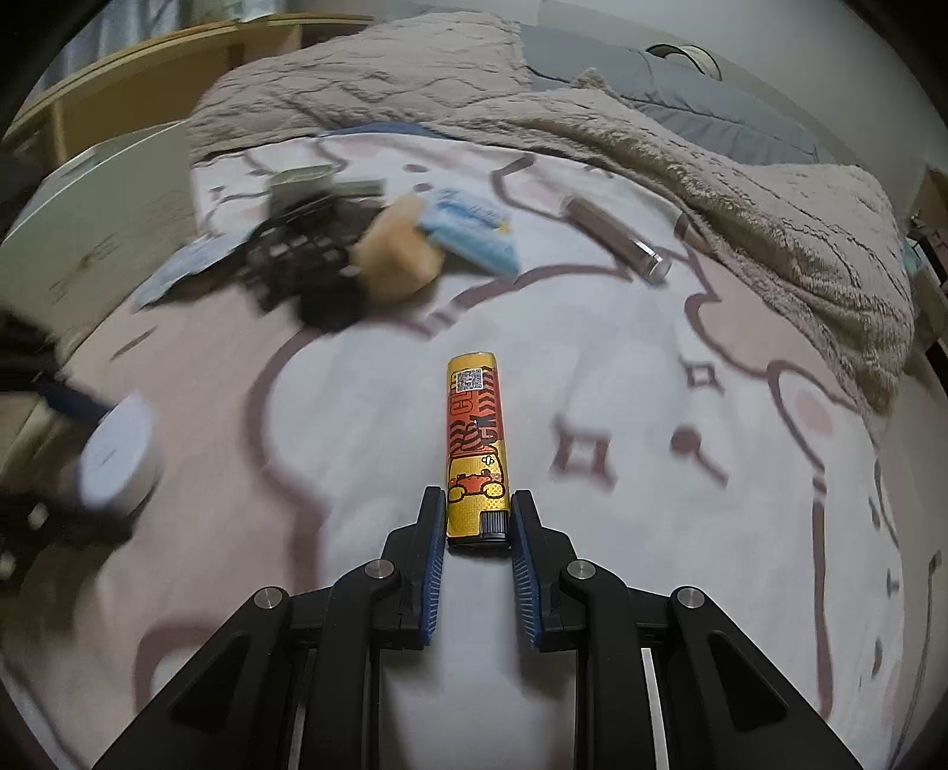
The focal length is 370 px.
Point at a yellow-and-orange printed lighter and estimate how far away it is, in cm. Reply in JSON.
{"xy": [477, 451], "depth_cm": 12.3}
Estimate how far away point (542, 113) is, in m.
0.339
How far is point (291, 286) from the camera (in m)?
0.168
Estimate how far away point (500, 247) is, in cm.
20.3
